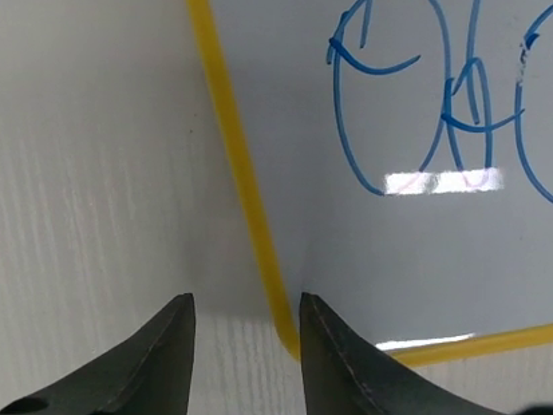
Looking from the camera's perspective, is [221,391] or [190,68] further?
[221,391]

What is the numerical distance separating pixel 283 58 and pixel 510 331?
0.339ft

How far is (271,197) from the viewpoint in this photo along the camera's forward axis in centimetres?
15.2

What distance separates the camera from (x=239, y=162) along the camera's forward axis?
15.1cm

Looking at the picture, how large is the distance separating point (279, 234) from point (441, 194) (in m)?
0.047

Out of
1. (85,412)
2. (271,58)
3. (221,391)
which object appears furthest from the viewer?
(221,391)

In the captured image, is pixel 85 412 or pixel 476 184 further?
pixel 476 184

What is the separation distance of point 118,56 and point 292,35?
0.048 metres

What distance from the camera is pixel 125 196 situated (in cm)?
15.5

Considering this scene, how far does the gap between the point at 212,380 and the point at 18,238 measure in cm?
7.7

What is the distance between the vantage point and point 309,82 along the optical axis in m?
0.145

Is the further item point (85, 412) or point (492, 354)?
point (492, 354)

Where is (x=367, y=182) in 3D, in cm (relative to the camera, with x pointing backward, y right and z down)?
(-14.9, 2.5, -0.7)

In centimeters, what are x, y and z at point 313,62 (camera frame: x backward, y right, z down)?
(-14.4, 1.0, -3.9)

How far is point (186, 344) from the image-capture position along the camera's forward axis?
12.9cm

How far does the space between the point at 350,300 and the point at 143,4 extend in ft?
0.334

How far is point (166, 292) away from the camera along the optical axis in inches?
6.31

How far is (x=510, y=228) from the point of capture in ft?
0.491

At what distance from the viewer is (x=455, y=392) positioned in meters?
0.161

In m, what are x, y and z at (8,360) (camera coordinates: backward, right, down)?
(-0.169, -0.091, 0.052)

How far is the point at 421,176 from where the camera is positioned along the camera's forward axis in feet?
0.486

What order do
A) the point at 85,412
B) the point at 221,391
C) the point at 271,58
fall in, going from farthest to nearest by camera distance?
the point at 221,391
the point at 271,58
the point at 85,412
